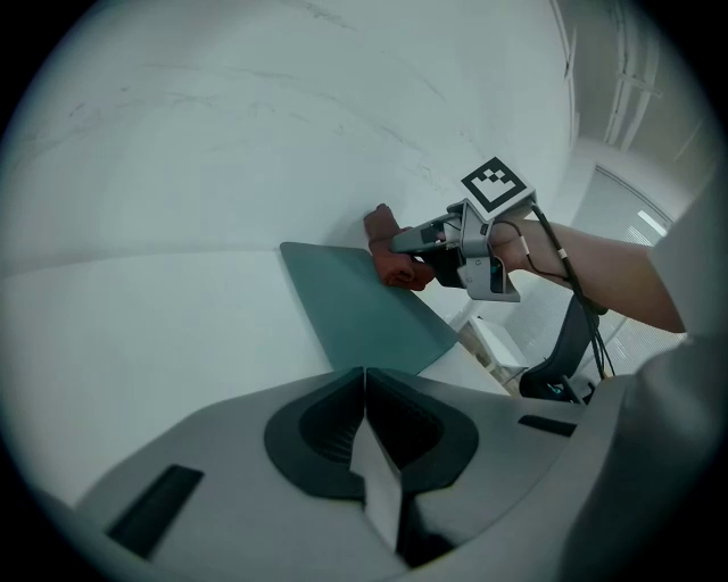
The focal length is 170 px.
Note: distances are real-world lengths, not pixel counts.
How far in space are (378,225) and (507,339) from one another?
1501 millimetres

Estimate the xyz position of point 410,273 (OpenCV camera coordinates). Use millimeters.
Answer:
(62, -23, 231)

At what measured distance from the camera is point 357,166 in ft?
0.696

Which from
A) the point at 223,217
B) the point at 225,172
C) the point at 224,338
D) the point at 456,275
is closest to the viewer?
the point at 224,338

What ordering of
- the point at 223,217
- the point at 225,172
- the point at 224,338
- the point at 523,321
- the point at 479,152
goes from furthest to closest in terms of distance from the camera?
1. the point at 523,321
2. the point at 479,152
3. the point at 223,217
4. the point at 225,172
5. the point at 224,338

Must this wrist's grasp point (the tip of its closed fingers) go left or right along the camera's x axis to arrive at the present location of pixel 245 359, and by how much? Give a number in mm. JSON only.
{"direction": "left", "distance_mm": 92}

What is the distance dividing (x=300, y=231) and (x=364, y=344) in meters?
0.179

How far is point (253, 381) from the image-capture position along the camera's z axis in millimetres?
93

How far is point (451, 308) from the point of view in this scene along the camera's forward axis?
964 millimetres

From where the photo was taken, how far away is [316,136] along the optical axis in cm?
16.2

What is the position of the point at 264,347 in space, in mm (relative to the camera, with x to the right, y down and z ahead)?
(-76, 43, 115)

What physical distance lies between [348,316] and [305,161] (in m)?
0.193

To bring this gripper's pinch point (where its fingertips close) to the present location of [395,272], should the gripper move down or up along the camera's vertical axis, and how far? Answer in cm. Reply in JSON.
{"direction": "up", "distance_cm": 7.8}

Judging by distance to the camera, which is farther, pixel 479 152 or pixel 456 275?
pixel 479 152

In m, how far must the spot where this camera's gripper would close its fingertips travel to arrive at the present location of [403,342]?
0.060

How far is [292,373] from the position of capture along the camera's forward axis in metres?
0.109

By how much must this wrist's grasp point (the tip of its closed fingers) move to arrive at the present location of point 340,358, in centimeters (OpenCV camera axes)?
(-2.9, 0.6, 3.1)

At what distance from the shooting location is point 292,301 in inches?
6.52

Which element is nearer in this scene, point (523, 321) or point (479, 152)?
point (479, 152)

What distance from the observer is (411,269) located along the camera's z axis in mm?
233

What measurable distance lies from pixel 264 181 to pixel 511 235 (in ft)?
0.951

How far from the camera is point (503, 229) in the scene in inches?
6.16

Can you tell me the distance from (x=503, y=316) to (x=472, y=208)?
1577 mm

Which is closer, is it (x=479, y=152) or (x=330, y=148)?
(x=330, y=148)

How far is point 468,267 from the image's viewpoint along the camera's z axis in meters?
0.180

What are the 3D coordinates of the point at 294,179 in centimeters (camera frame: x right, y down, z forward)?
(-8.8, -13.7, 18.2)

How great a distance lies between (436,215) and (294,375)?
16.00 inches
